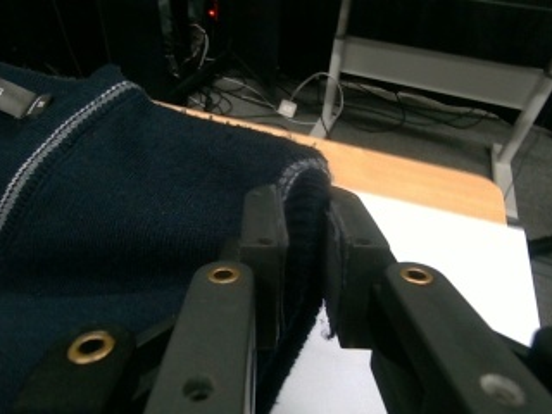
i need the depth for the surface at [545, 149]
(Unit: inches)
65.3
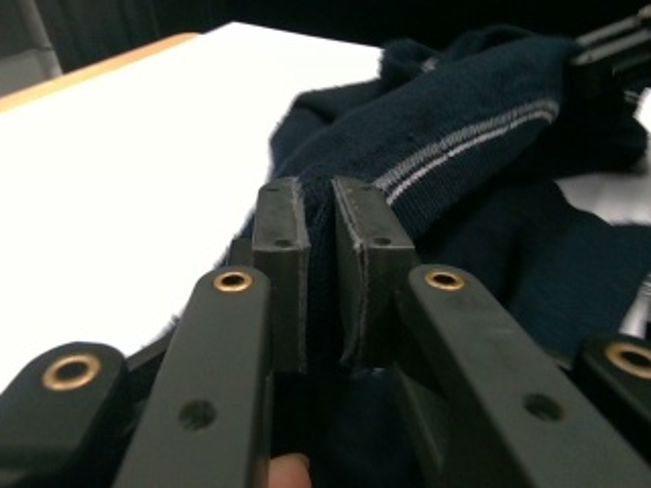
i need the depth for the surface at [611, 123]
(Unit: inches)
11.6
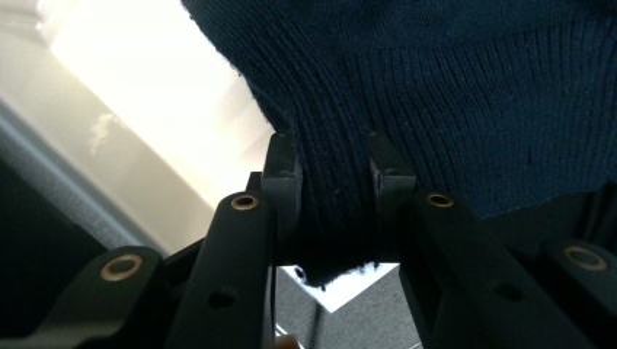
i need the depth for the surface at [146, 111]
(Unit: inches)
10.4
